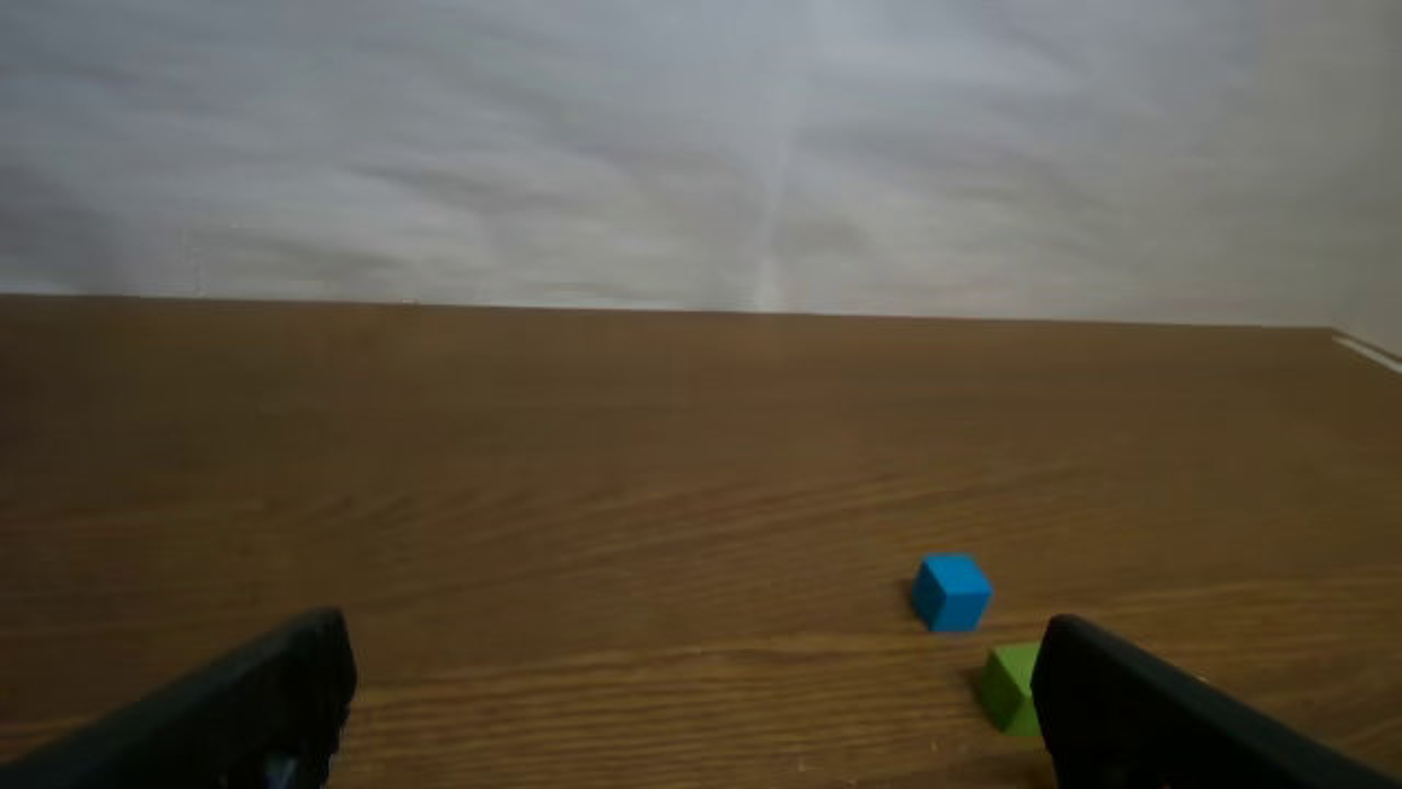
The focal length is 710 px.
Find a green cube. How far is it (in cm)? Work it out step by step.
Pixel: (1004, 687)
Edges: (1009, 647), (1009, 733)
Span in pixels = 733 - 647 = 86 px
Real span ~ 3.5 cm
Depth = focal length * real span / span in pixels = 710 * 3.5 / 86 = 28.9 cm
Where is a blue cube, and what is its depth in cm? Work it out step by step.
Pixel: (951, 592)
Edges: (912, 592), (991, 592)
Span in pixels = 991 - 912 = 79 px
Real span ~ 3.8 cm
Depth = focal length * real span / span in pixels = 710 * 3.8 / 79 = 34.2 cm
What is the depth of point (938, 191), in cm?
66.6
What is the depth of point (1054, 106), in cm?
64.7
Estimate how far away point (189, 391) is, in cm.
44.9
